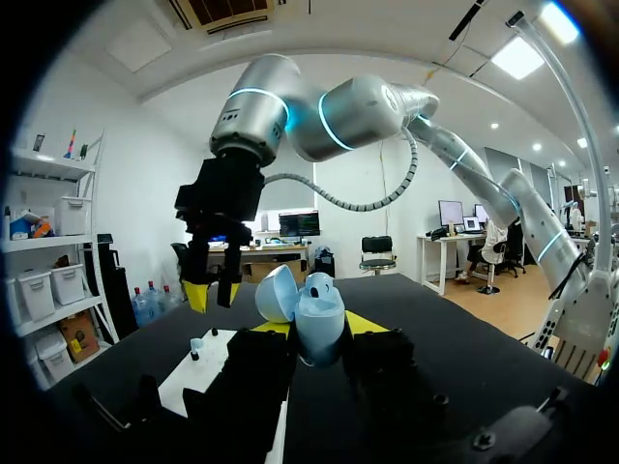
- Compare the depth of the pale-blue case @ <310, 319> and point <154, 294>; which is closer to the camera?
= pale-blue case @ <310, 319>
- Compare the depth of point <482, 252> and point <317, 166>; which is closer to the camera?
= point <482, 252>
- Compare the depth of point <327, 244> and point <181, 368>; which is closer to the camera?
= point <181, 368>
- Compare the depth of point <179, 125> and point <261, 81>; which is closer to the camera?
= point <261, 81>
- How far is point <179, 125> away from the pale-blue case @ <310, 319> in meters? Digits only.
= 3.15
